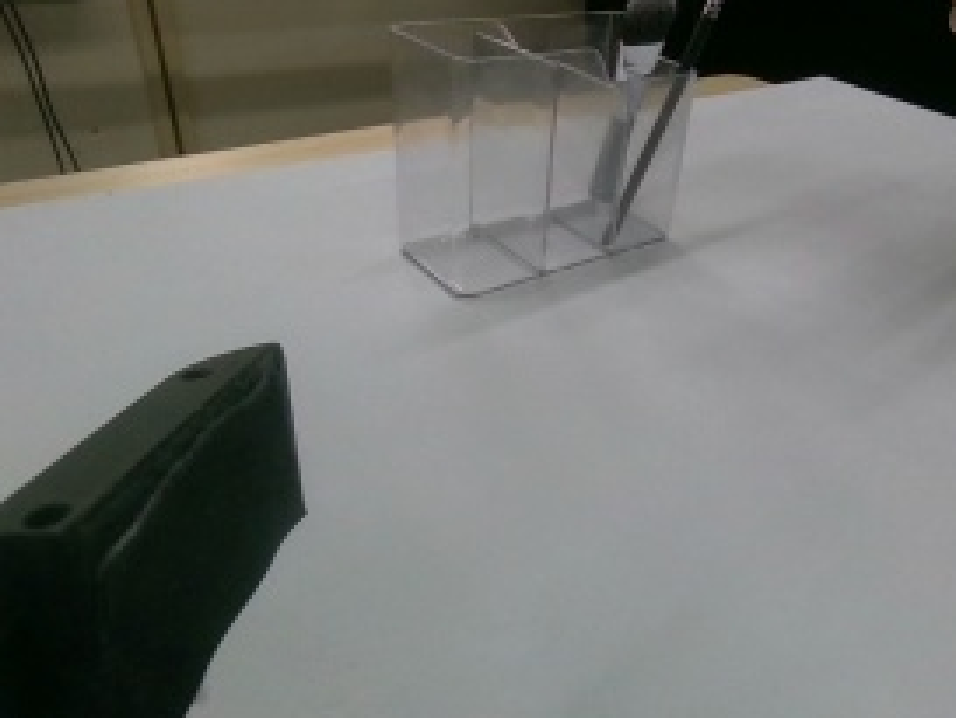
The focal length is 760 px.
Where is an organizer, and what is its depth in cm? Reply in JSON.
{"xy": [520, 127], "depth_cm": 29.5}
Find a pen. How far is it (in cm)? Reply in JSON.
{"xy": [614, 232], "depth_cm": 36.0}
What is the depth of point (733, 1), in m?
1.408
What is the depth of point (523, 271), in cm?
33.4
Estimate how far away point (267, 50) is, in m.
1.439
